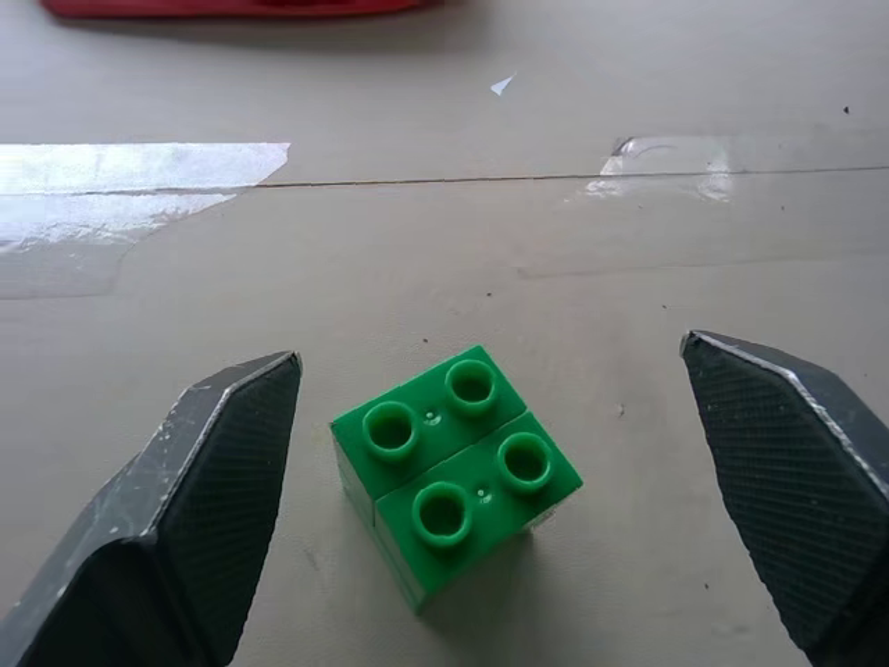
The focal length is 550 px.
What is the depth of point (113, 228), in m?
0.163
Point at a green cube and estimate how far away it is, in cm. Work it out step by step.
Pixel: (449, 466)
Opposite edges: (387, 392), (498, 545)
Apparent size = √((498 - 387)² + (545 - 392)²) = 189 px
Actual size ≈ 3.3 cm
Distance from the camera = focal length · actual size / apparent size = 550 · 3.3 / 189 = 9.6 cm
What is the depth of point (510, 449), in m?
0.099
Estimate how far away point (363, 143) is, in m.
0.194
